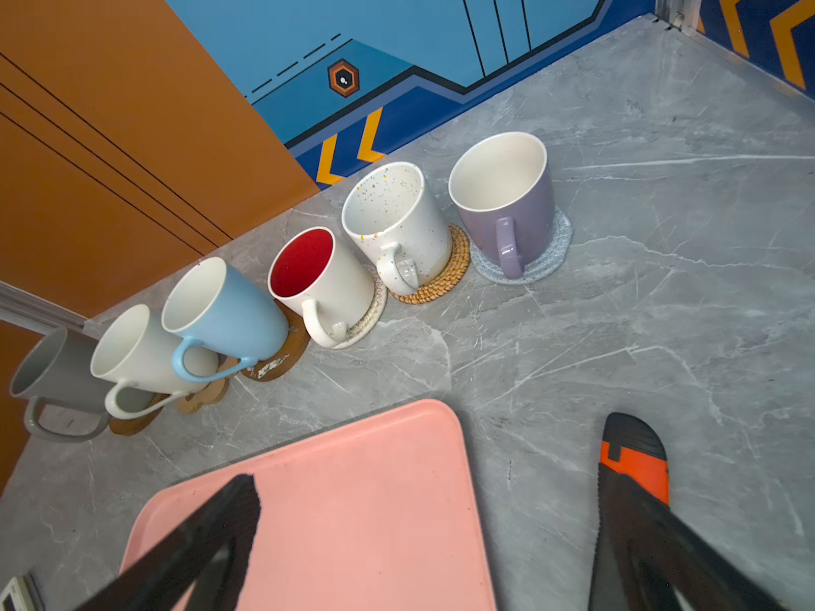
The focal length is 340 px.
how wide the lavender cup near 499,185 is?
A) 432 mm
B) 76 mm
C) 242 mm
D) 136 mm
B

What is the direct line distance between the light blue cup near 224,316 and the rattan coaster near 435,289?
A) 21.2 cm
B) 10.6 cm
A

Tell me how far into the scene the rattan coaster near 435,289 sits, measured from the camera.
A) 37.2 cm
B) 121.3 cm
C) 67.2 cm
A

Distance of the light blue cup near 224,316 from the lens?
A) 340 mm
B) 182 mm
A

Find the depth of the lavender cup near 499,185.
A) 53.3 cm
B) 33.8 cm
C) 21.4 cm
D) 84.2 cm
B

